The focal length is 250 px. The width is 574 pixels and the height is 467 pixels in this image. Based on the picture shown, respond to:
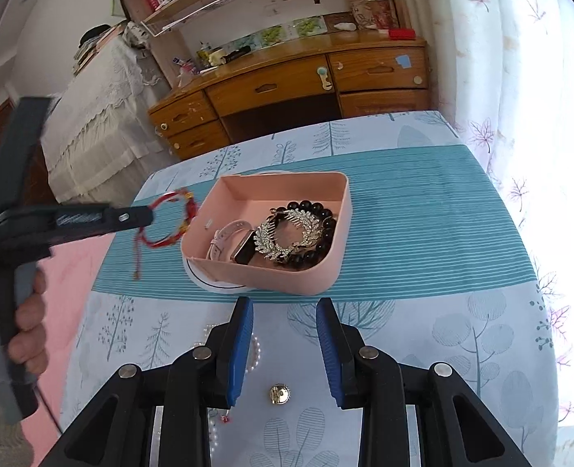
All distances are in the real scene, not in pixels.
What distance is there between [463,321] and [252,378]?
198 millimetres

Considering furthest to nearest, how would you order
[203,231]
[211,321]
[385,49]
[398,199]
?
1. [385,49]
2. [203,231]
3. [398,199]
4. [211,321]

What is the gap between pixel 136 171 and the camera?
1156 millimetres

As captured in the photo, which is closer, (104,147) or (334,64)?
(334,64)

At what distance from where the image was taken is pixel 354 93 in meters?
0.778

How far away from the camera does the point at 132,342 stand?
0.267 m

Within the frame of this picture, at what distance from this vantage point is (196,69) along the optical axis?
1.109 metres

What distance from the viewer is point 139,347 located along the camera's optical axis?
0.259 m

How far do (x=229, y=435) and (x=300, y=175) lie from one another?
0.936ft

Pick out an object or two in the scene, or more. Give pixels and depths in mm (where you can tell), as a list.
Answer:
- silver leaf brooch (287, 235): 278 mm
- tray (337, 249): 228 mm
- black bead bracelet (329, 224)
- gold earring (279, 393): 183 mm
- pink watch (226, 233): 314 mm

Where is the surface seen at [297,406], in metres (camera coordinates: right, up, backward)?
(0.009, -0.145, -0.175)

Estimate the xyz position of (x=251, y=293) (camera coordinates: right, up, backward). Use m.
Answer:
(-0.038, -0.064, -0.262)

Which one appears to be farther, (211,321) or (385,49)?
(385,49)

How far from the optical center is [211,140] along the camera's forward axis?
1.076m

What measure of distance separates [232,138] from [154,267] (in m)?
0.857

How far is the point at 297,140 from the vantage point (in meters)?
0.430

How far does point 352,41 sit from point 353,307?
0.876 m

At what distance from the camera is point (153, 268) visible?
34.1 centimetres
